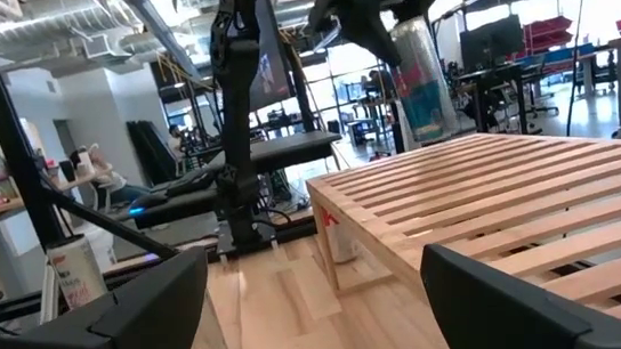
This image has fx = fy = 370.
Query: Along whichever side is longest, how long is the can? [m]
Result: About 0.140 m, I think.
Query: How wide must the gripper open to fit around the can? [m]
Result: Somewhere near 0.051 m.
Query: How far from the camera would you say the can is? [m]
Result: About 0.419 m.
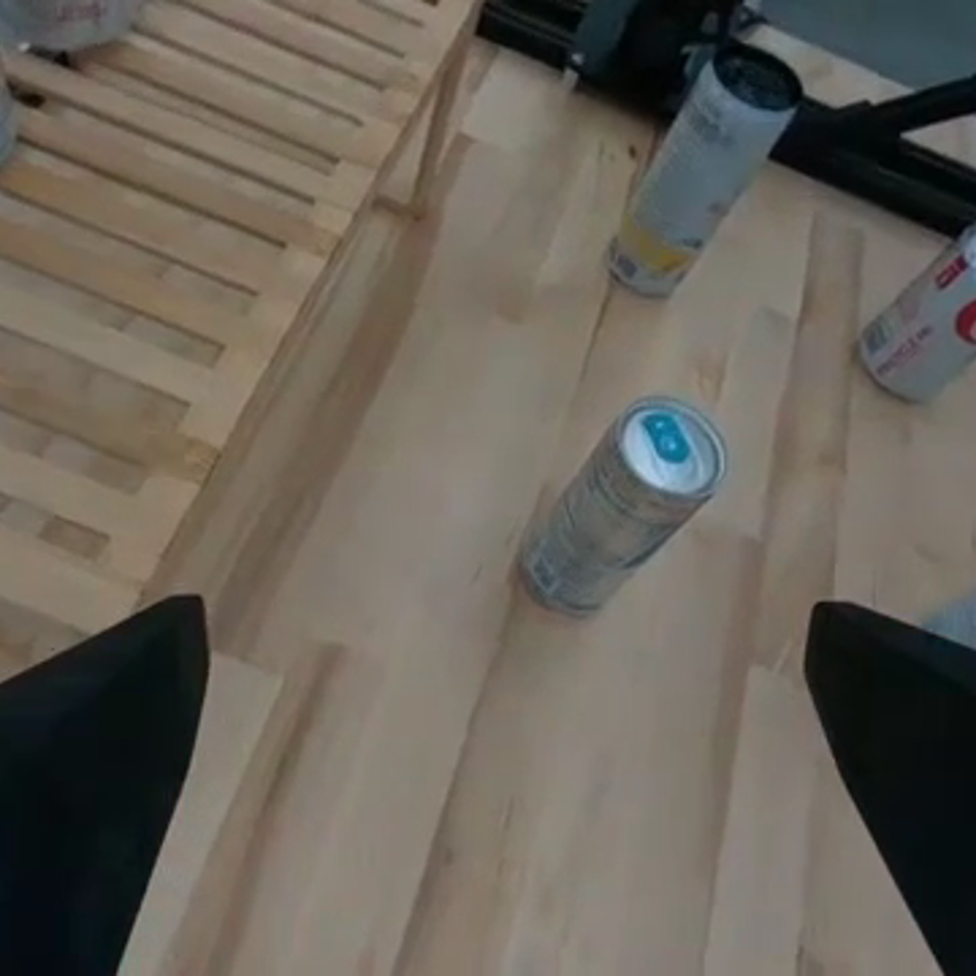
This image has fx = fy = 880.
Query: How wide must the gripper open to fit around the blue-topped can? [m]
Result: Somewhere near 0.051 m.
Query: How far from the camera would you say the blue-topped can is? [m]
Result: About 0.381 m.
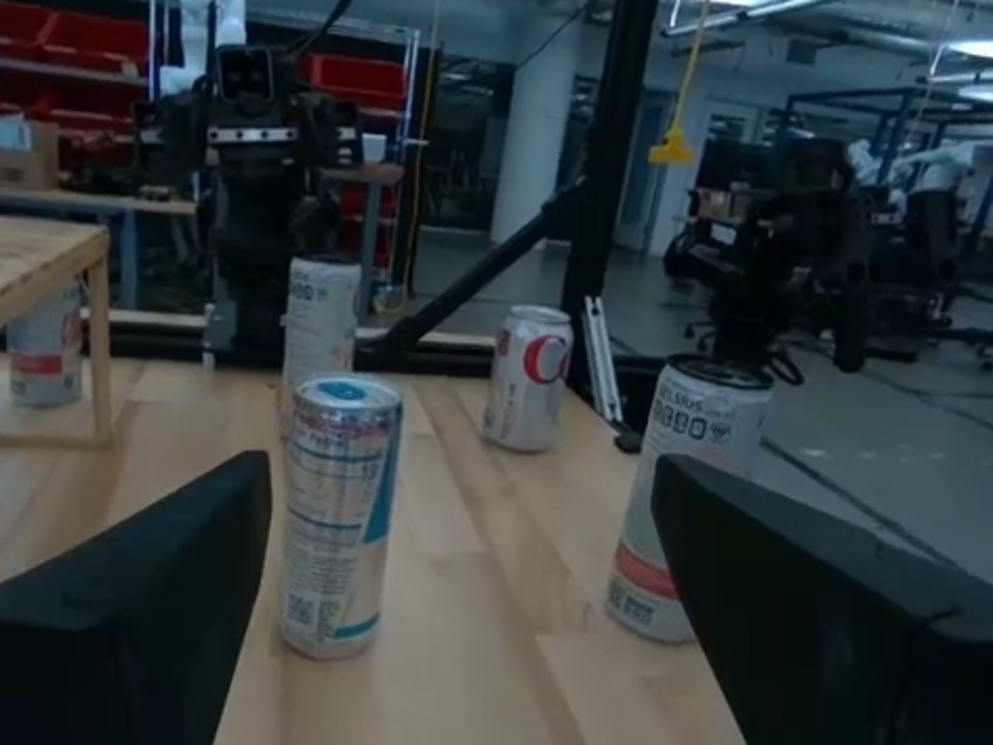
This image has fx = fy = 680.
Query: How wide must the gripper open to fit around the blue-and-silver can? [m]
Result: Somewhere near 0.051 m.
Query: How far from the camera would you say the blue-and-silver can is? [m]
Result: About 0.317 m.
